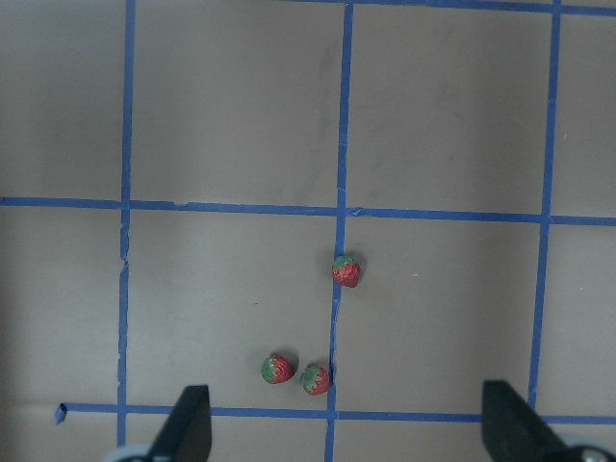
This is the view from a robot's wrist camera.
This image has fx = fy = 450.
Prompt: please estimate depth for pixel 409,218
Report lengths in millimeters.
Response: Around 509 millimeters.

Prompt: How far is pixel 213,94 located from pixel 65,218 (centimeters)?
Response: I get 21.5 centimeters.

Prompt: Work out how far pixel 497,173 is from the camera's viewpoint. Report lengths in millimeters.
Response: It's about 507 millimeters away.

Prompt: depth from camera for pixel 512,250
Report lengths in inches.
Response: Somewhere near 20.2 inches.

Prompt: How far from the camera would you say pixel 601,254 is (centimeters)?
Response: Looks like 51.4 centimeters.

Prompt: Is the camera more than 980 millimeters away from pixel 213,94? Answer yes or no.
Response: No.

